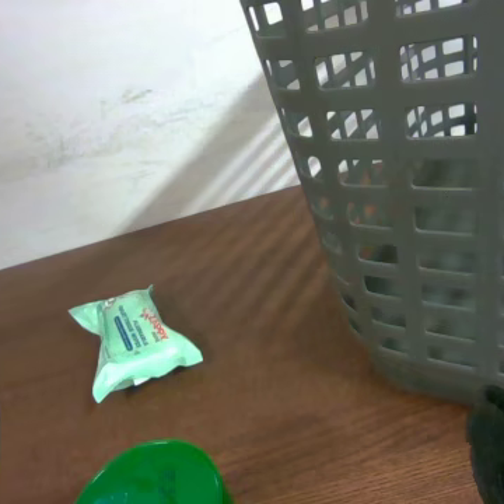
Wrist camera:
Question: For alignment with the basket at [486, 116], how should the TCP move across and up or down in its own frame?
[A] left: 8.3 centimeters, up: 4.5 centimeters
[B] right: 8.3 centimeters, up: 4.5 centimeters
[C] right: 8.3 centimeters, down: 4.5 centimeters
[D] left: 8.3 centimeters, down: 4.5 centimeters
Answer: [B] right: 8.3 centimeters, up: 4.5 centimeters

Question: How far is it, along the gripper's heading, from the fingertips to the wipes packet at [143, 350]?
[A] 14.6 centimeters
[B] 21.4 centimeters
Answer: [B] 21.4 centimeters

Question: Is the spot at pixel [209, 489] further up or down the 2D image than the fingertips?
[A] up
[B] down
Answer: [B] down

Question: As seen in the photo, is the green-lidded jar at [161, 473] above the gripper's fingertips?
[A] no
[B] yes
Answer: [A] no

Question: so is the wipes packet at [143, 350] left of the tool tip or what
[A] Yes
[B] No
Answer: [A] Yes

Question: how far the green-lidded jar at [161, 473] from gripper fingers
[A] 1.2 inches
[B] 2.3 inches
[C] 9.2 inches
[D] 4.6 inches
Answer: [D] 4.6 inches

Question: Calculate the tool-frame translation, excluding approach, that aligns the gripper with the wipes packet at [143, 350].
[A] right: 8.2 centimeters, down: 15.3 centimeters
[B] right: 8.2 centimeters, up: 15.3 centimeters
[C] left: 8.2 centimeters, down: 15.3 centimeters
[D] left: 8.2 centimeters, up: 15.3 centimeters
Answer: [C] left: 8.2 centimeters, down: 15.3 centimeters

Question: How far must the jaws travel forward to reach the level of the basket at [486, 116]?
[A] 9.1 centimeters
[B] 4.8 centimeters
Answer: [A] 9.1 centimeters

